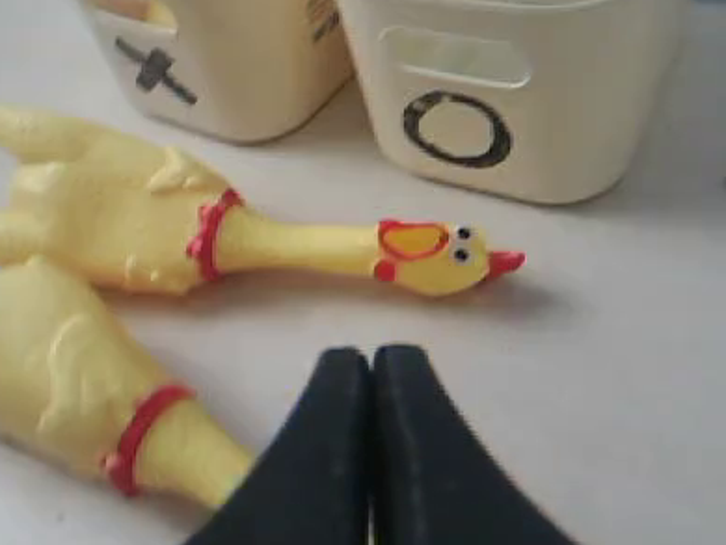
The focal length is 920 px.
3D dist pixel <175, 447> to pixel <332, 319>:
12cm
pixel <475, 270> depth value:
45cm
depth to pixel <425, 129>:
51cm
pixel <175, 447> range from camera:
39cm
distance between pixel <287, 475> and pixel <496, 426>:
36cm
